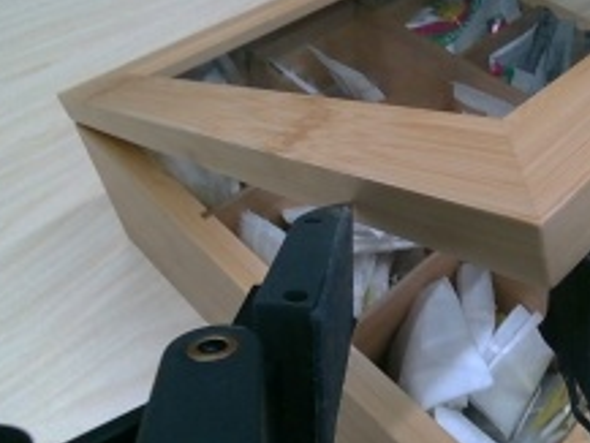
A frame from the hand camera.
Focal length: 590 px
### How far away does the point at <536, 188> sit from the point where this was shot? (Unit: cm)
7.6 cm

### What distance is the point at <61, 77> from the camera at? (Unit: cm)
41.2 cm

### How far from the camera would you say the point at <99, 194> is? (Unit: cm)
33.9 cm

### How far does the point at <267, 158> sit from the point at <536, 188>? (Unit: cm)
7.0 cm

